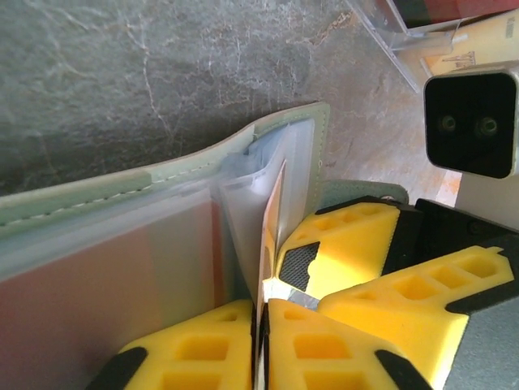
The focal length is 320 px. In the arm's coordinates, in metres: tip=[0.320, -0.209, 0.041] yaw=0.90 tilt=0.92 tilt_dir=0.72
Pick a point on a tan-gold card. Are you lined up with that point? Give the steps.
Tan-gold card: pixel (273, 219)
Going straight down, the gripper lands at: (231, 295)
Offset right in the image ≈ 0.031 m
Offset up in the image ≈ 0.008 m
Image right, in the arm's axes = (cos(yaw), sin(yaw)) = (cos(0.90), sin(0.90)) = (0.622, 0.783)
Image up, in the arm's axes = (-sin(yaw), cos(yaw)) = (-0.783, 0.622)
Move = offset right · image right + offset up · image up = 0.031 · (0.622, 0.783) + 0.008 · (-0.783, 0.622) = (0.013, 0.029) m
Goal = tip + move = (0.320, -0.209) + (0.013, 0.029) = (0.333, -0.180) m
Length of the move = √(0.013² + 0.029²) = 0.032 m
Lined up (within 0.02 m)? 0.032 ≥ 0.02, so no
